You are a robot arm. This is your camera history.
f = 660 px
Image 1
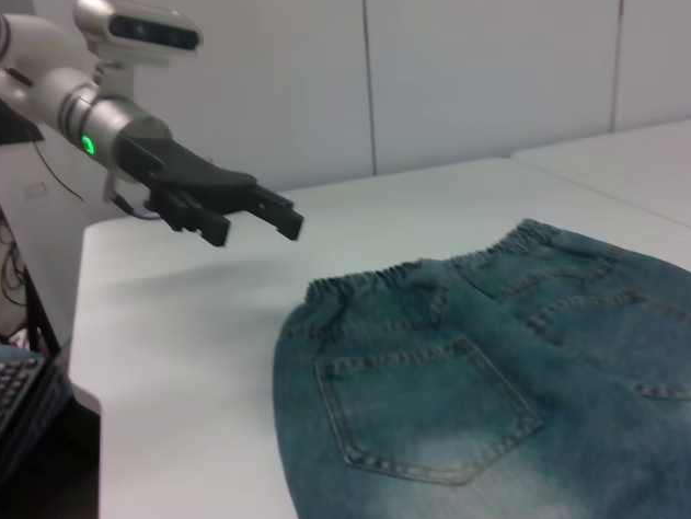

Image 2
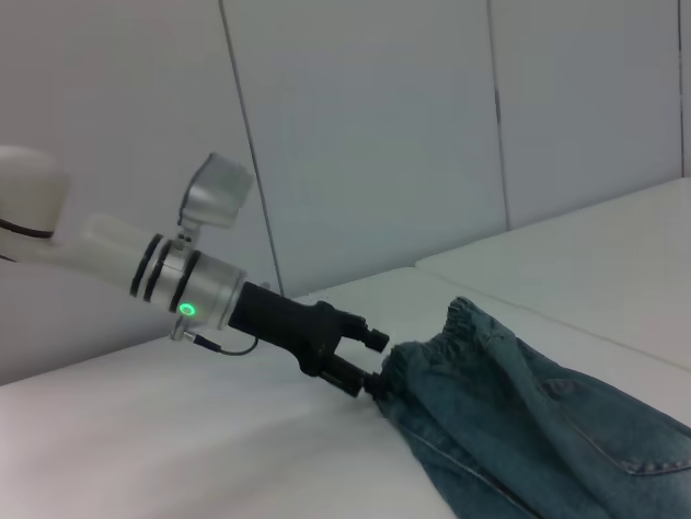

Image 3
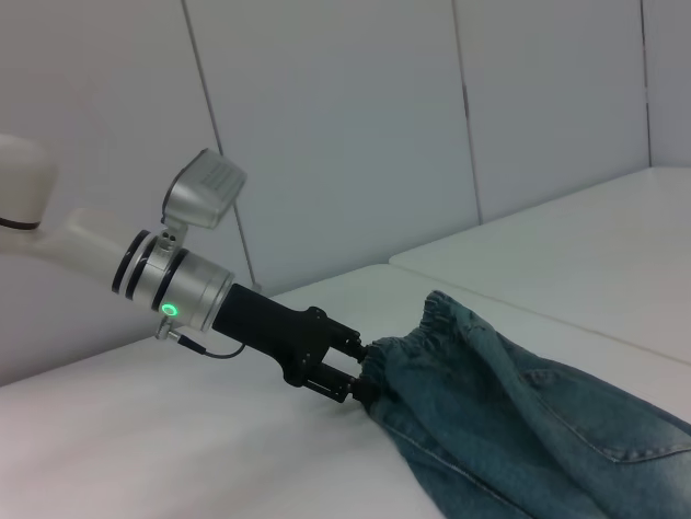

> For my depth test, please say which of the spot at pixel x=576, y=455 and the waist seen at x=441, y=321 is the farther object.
the waist seen at x=441, y=321
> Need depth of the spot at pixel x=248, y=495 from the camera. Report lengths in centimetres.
approximately 49.1 cm
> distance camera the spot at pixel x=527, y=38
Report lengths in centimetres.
approximately 102.8 cm
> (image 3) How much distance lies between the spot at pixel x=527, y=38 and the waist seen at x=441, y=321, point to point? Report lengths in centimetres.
approximately 61.9 cm
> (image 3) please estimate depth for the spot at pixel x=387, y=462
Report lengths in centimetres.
approximately 49.7 cm
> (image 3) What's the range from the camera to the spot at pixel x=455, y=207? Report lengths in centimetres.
approximately 103.6 cm
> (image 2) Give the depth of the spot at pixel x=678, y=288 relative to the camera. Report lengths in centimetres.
approximately 73.8 cm
